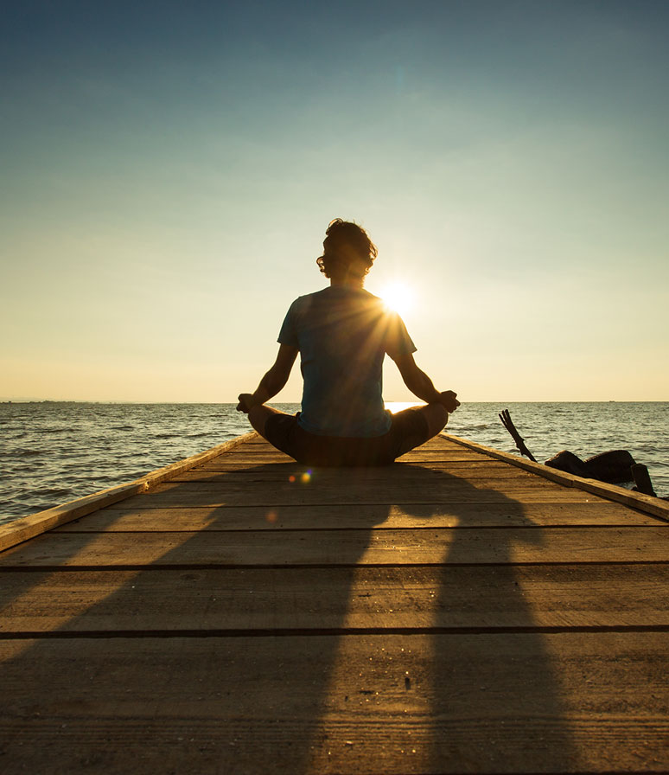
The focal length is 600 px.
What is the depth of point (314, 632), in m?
0.96
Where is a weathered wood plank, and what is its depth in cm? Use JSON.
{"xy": [356, 515], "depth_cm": 148.1}
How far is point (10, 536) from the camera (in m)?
1.25
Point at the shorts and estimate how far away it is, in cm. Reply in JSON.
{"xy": [347, 446], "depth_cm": 210.3}
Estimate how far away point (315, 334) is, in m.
2.11
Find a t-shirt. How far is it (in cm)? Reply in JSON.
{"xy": [344, 358], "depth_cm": 207.7}
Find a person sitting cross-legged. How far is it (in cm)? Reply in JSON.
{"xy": [346, 369], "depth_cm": 207.6}
